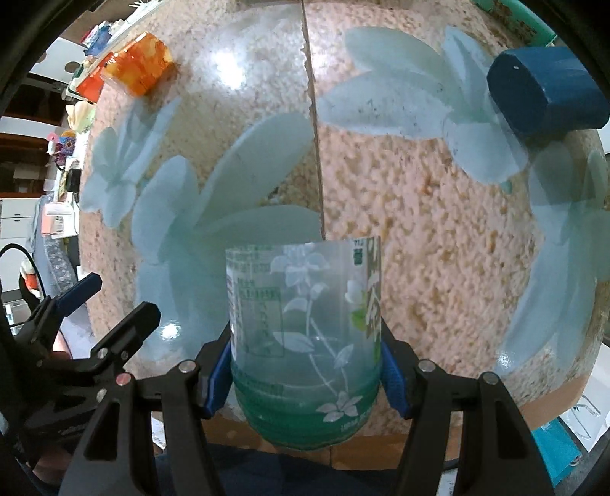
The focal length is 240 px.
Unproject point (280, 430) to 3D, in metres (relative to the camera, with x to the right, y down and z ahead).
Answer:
(-0.010, 0.064, 0.070)

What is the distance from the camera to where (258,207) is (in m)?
0.140

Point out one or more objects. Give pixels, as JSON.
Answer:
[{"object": "clear cup", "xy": [305, 336]}]

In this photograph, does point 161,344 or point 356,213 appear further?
point 161,344

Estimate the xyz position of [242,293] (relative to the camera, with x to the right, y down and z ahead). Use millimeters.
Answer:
(-21, 11, 74)

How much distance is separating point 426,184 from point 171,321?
21.1cm

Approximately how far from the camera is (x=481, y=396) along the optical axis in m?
0.053

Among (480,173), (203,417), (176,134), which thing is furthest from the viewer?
(176,134)

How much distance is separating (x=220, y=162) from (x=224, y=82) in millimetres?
73

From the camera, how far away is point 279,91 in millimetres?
129

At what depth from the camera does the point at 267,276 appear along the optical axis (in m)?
0.070

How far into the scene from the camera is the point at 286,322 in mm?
70

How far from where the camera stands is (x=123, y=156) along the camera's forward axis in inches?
6.55

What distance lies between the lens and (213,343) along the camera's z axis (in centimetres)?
9.1

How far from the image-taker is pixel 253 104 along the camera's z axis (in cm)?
13.3

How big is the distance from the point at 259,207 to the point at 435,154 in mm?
113

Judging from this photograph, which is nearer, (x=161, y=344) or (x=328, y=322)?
(x=328, y=322)

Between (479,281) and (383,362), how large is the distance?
8.4 cm
